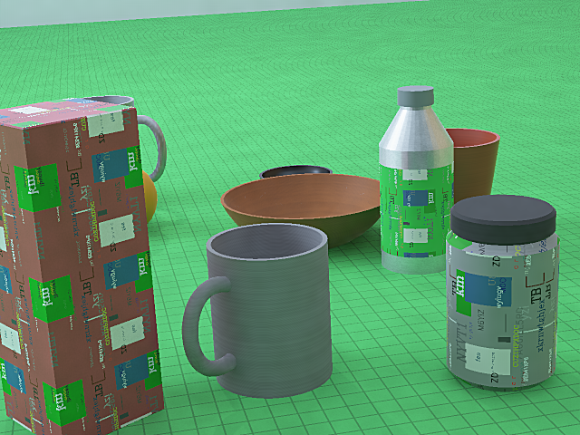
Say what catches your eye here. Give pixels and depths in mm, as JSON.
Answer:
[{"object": "box", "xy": [75, 270], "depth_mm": 531}, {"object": "jar", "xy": [502, 292], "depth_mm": 570}]

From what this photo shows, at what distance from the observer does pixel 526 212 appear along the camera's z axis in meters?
0.578

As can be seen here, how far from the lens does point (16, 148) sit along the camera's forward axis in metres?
0.503

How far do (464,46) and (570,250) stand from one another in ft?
5.092

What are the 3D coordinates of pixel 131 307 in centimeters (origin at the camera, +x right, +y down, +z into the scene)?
(-9.3, 5.3, 56.2)

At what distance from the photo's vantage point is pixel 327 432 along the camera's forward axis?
1.826 feet

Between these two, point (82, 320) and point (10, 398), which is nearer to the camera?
point (82, 320)

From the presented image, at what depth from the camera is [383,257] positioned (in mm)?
823

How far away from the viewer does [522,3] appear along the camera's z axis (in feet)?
11.536

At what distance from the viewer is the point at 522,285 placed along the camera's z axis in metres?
0.569

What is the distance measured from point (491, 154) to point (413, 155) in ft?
0.396

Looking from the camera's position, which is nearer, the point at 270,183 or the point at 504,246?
the point at 504,246

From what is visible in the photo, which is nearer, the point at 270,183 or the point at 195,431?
the point at 195,431

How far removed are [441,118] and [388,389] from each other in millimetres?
910

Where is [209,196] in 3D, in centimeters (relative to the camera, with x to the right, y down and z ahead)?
(-9.1, -2.4, 108.2)

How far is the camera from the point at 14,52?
270.4cm

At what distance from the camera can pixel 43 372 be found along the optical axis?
542 mm

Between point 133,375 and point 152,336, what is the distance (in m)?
0.026
